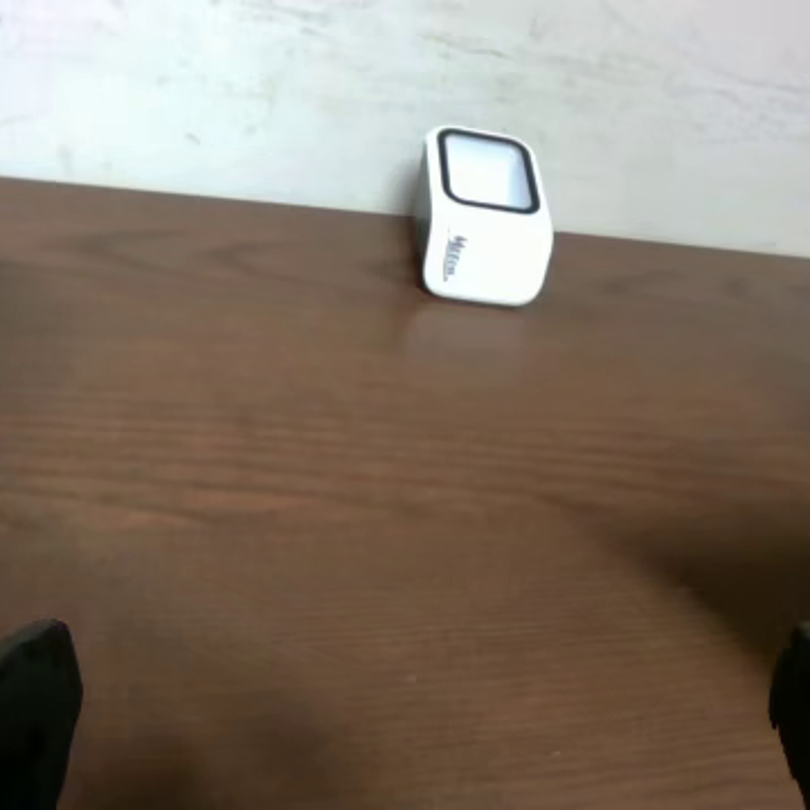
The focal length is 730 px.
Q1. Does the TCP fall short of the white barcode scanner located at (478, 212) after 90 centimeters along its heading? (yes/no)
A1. No.

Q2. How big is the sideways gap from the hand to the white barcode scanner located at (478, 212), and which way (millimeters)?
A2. Right 38 millimeters.

